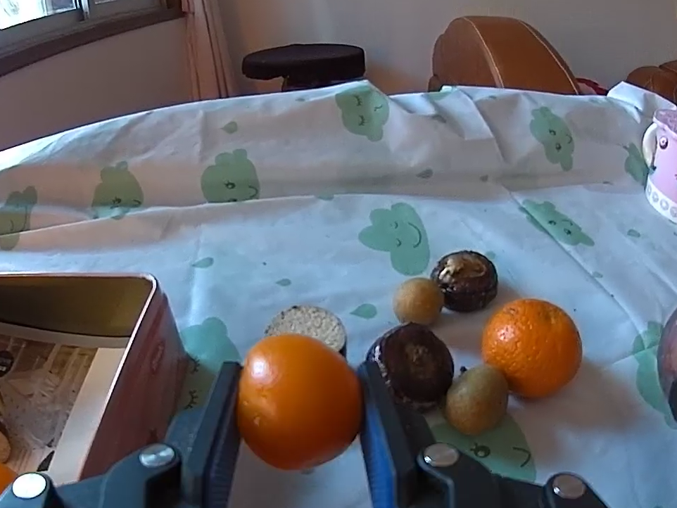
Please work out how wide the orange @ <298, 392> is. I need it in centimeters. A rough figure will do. Somewhere near 3 centimeters.
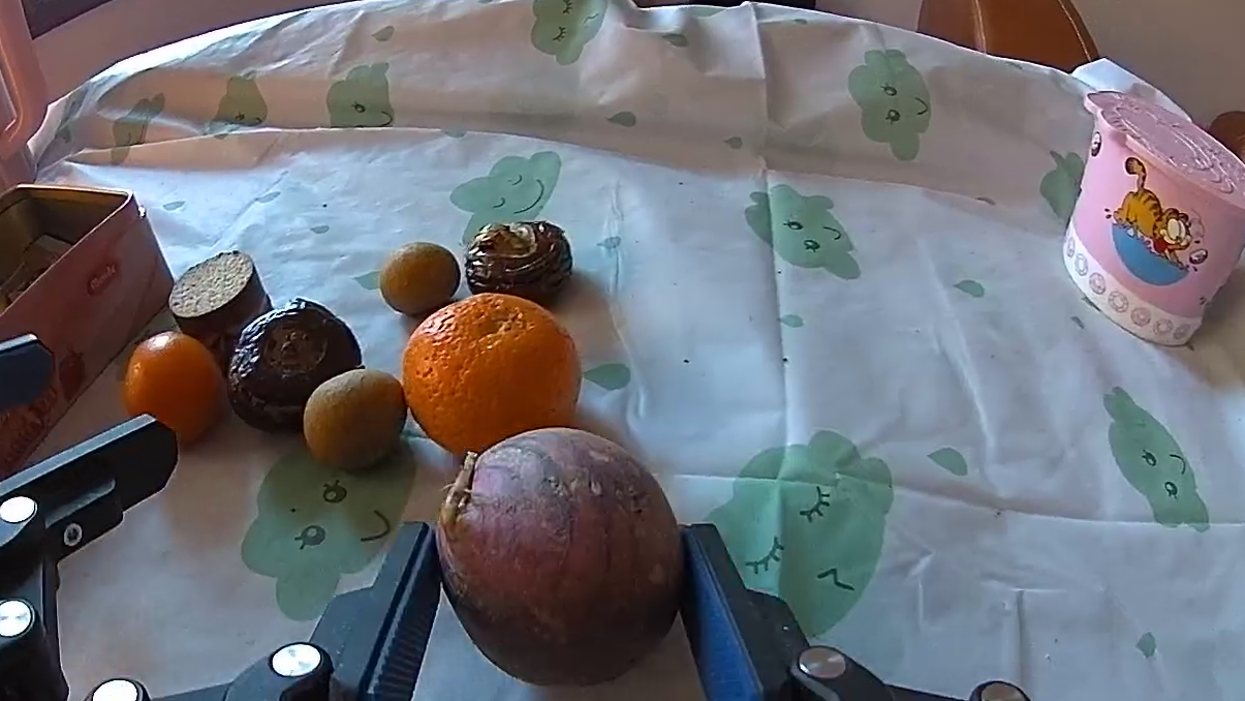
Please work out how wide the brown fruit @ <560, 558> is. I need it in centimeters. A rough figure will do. Somewhere near 4 centimeters.
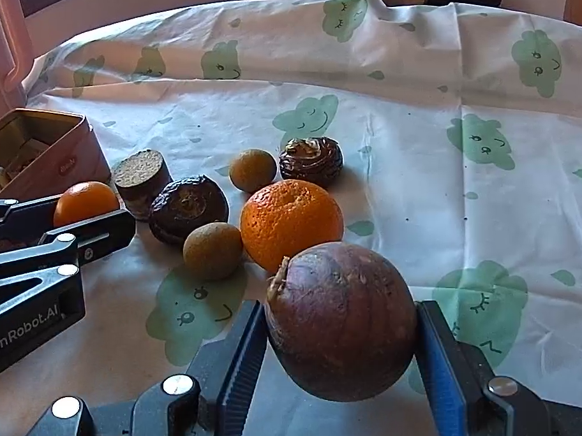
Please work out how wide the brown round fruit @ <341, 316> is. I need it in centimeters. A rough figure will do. Somewhere near 4 centimeters.
